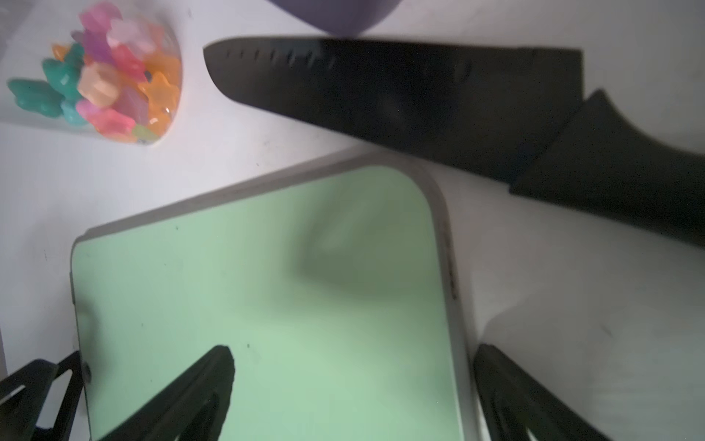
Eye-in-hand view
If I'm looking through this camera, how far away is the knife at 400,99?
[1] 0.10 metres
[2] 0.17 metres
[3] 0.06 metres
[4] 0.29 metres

[1] 0.10 metres

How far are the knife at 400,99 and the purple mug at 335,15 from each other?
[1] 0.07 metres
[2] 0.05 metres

[2] 0.05 metres

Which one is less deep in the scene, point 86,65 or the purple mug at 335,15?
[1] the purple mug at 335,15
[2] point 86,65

[1] the purple mug at 335,15

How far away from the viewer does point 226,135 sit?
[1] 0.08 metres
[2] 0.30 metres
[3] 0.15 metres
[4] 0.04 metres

[3] 0.15 metres

